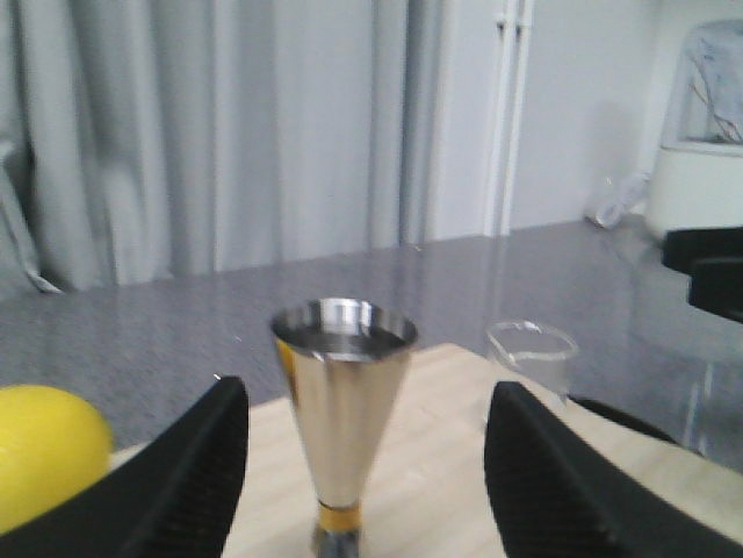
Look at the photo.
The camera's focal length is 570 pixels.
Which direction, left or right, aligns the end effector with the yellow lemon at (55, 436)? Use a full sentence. Relative to the end effector, the yellow lemon at (55, 436) falls on the left.
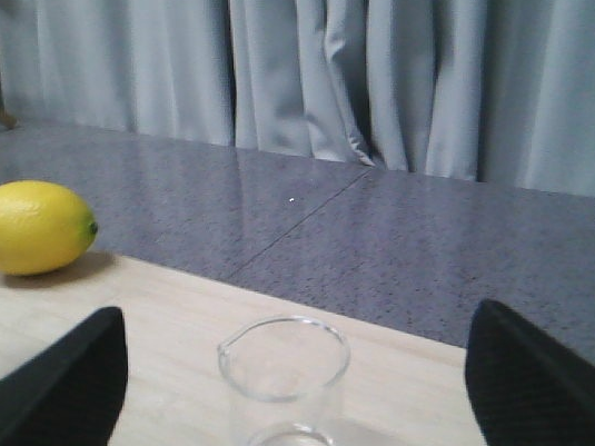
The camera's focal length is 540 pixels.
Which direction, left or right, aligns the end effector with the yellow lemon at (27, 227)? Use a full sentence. Relative to the end effector, the yellow lemon at (27, 227) falls on the left.
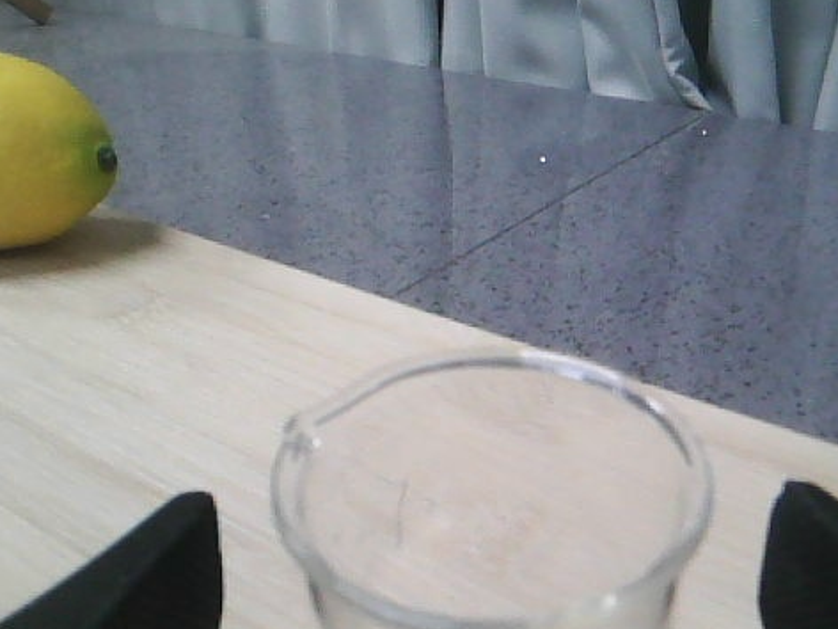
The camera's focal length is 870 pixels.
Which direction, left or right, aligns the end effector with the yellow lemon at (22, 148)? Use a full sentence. Relative to the end effector, the yellow lemon at (22, 148) falls on the left.
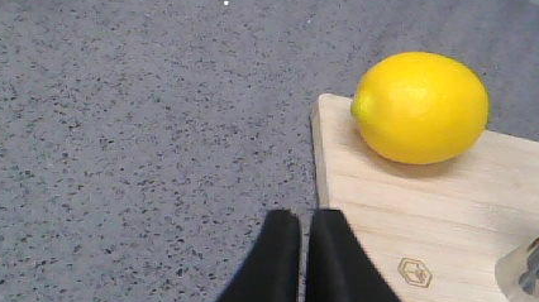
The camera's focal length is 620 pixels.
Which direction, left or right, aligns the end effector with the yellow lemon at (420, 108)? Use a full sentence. Relative to the end effector, the yellow lemon at (420, 108) falls on the right.
